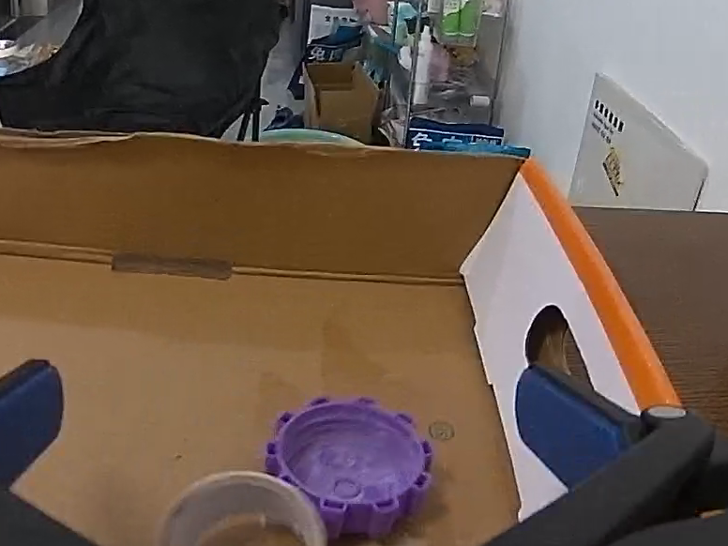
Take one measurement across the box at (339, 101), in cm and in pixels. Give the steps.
True span ≈ 21.2 cm
Edge pixels: (307, 101), (378, 103)
Span in the image = √((378 - 307)² + (103 - 101)²) = 71 px
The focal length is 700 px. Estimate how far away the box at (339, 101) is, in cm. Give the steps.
Distance = focal length · true span / span in the image = 700 · 21.2 / 71 = 209.0 cm
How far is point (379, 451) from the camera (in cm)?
21.4
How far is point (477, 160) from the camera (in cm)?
30.3
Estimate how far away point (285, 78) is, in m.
2.699
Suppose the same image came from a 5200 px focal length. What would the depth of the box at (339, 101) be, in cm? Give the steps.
Distance = focal length · true span / span in the image = 5200 · 21.2 / 71 = 1552.7 cm
